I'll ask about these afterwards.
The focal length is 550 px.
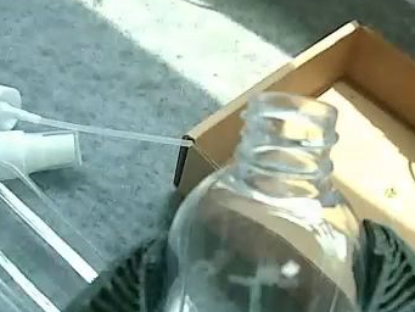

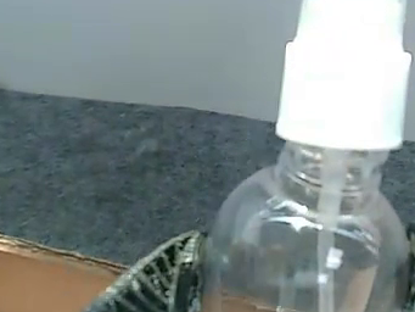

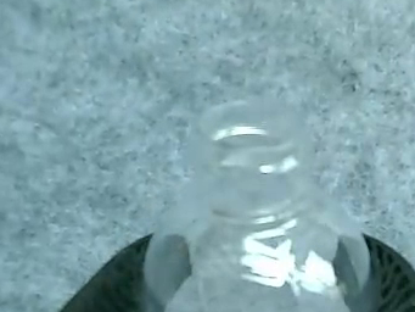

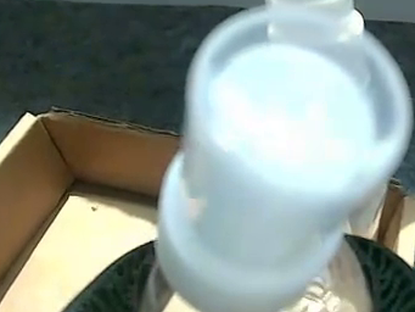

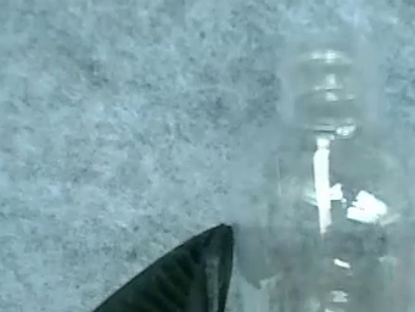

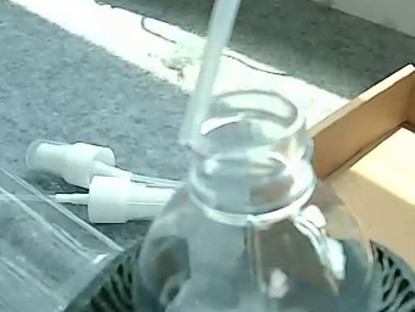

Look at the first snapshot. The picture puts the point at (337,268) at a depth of 0.107 meters.
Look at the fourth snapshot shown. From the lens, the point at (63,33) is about 0.322 meters away.
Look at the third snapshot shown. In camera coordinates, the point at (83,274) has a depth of 0.150 meters.
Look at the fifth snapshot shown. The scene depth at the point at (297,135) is 0.125 meters.
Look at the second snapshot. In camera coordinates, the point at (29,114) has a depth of 0.290 meters.
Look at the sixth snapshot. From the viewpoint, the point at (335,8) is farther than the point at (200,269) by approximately 0.382 meters.
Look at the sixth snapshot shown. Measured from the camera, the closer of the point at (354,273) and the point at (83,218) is the point at (354,273).
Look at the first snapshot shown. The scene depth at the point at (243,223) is 0.109 meters.
